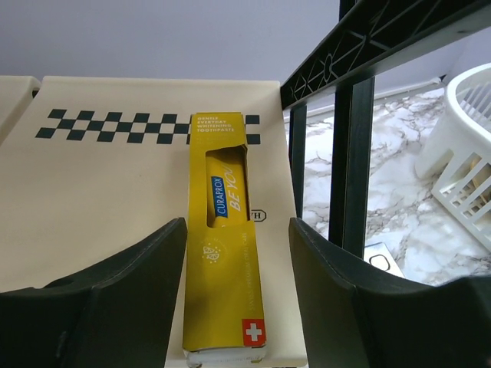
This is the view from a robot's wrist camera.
The lateral shift required before the jaws line up with the yellow toothpaste box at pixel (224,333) is 0.004 meters left.
